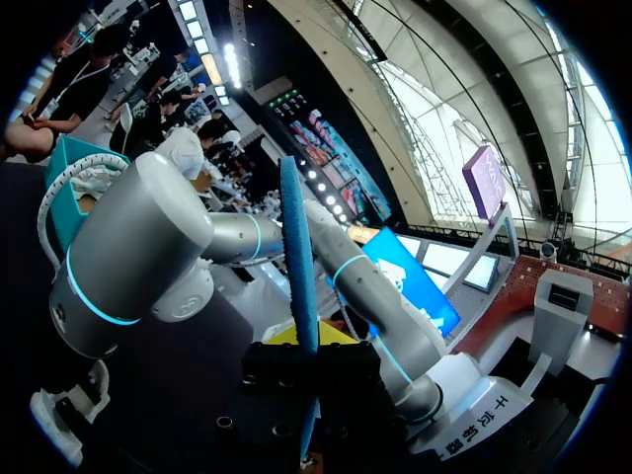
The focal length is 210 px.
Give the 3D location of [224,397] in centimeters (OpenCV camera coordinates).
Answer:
(-26.4, 45.9, 44.6)

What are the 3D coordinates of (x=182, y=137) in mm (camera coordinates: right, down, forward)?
(-976, -768, 1178)

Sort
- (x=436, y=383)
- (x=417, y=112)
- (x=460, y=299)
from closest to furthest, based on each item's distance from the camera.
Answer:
(x=436, y=383)
(x=460, y=299)
(x=417, y=112)

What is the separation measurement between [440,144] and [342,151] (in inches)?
129.28

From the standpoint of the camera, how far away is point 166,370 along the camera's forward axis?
1.137 feet

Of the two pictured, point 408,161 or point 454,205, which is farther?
point 408,161

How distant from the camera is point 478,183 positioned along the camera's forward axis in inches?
57.71

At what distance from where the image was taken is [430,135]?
4474 millimetres

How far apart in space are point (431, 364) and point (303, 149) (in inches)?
273.34

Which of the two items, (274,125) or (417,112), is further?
(274,125)

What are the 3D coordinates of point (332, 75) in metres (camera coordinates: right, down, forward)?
(0.518, -4.790, 4.615)

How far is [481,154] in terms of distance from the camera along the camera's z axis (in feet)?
4.790

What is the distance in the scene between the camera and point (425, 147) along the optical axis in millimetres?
4803

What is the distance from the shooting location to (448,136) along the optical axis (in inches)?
154.90

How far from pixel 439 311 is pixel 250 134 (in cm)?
705.0

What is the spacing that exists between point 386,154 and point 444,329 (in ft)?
18.412

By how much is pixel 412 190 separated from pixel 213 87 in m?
7.565

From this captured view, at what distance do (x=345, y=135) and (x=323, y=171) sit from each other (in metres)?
1.480

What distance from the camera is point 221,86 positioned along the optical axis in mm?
5311

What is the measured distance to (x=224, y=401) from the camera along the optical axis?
0.431 m

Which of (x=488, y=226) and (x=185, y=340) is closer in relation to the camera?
(x=185, y=340)

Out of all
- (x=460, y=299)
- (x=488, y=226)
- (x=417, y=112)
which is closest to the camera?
(x=488, y=226)

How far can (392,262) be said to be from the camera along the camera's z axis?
1.528 metres
